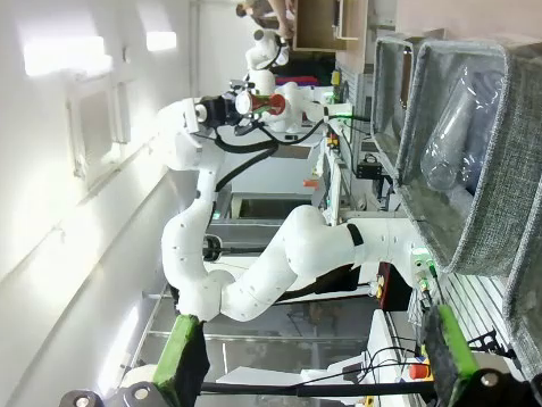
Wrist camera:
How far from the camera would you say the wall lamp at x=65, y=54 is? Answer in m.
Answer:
Roughly 2.421 m
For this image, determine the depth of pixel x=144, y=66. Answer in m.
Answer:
Roughly 3.737 m
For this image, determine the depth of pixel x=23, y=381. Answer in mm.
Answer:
Roughly 1905 mm
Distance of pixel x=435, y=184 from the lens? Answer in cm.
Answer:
Roughly 56.6 cm
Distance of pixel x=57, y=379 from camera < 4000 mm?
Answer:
Yep
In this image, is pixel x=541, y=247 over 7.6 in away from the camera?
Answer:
Yep
